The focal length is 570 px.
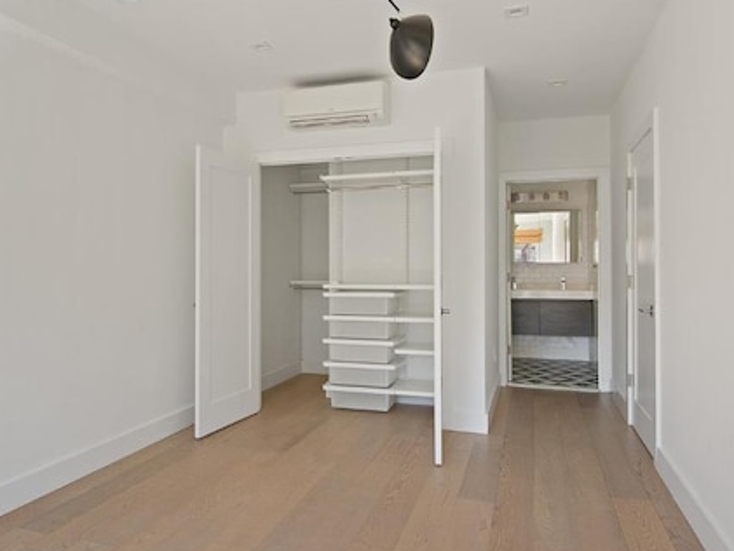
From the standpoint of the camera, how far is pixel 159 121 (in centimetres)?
387

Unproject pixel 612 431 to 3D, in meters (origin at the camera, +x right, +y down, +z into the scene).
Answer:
(1.79, 1.14, 4.28)

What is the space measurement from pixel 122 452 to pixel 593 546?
2.69 m

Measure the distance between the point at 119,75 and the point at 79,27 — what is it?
390 mm

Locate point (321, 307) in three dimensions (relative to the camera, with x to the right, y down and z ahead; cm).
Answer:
(-50, 35, 627)

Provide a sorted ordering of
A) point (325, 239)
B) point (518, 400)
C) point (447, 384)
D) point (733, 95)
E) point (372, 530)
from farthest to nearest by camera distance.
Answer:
1. point (325, 239)
2. point (518, 400)
3. point (447, 384)
4. point (372, 530)
5. point (733, 95)

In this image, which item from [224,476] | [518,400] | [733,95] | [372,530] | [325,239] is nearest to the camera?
[733,95]

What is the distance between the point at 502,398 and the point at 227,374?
8.42ft

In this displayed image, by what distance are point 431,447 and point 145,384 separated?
1945mm

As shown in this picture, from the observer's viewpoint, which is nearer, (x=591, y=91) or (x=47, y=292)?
(x=47, y=292)

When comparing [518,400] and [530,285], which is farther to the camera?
[530,285]

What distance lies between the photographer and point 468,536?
2608mm

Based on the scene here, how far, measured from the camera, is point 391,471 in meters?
3.40

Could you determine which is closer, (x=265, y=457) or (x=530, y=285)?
(x=265, y=457)

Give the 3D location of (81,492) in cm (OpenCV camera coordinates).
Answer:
(-152, 115, 301)

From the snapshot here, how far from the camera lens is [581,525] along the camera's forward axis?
2.72 meters

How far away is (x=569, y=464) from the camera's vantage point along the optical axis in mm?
3557

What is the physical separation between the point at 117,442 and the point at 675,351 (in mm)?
3242

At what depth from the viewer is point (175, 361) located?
4054 mm

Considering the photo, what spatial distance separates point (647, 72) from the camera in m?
3.68

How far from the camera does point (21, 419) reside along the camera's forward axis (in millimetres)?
2813

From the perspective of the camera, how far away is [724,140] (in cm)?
230

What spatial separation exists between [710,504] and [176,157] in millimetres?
3688
